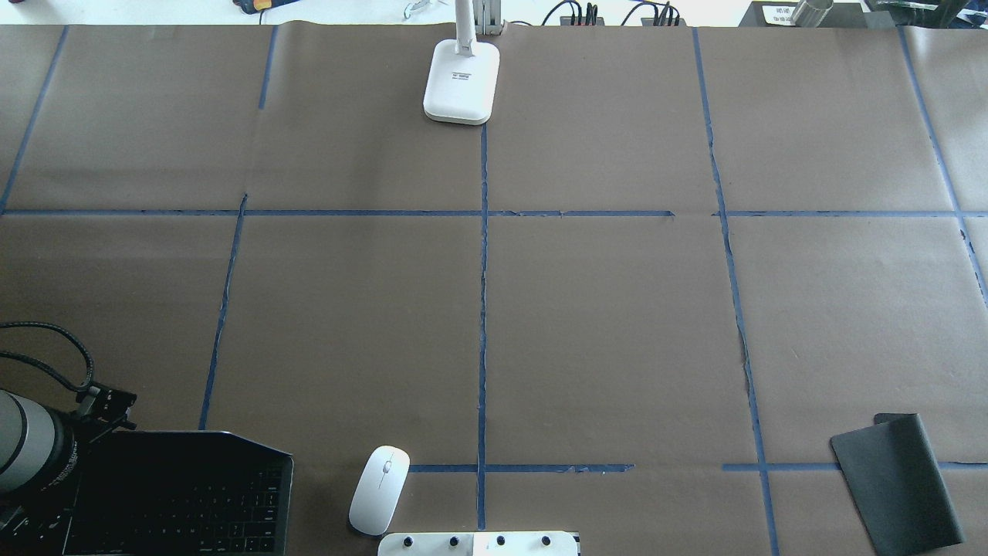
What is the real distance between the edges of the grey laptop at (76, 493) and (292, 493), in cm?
29.5
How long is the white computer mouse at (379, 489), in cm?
11.7
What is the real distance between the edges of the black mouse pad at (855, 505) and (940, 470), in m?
0.126
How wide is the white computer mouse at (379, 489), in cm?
5.8
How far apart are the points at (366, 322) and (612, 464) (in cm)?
41.7
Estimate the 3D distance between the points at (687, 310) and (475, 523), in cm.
44.2
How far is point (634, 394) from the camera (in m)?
0.792
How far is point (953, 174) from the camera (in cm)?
93.3
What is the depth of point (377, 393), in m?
0.790
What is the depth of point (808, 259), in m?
0.869
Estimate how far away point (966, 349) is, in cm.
82.2
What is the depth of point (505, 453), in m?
0.761
